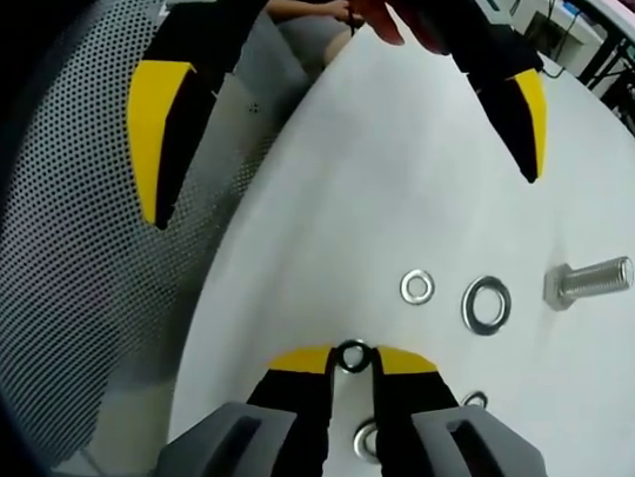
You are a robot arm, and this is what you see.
The surface at <474, 146> vs the small washer at <356, 349>: how much deeper into the scene is the first (millimeters)?
The surface at <474, 146> is farther by 24 millimetres.
Distance, the small washer at <356, 349> to the surface at <387, 140> (millimeters)?
About 128 millimetres, straight-line.
Along the viewing direction, how far away is the surface at <362, 448> (millimeters)?
I'd say 102 millimetres.
Depth of the surface at <341, 322> from the viewer (millimeters)?
The surface at <341, 322> sits about 124 millimetres away.
From the surface at <341, 322>, how far is the surface at <249, 345> (millimeters)?
Straight line: 53 millimetres.
Looking at this photo, what's the depth of the surface at <249, 345> (millimeters)?
The surface at <249, 345> sits about 126 millimetres away.
Depth check: is the surface at <387, 140> in front of the surface at <335, 298> from the camera's point of view? Reply YES or NO.
NO
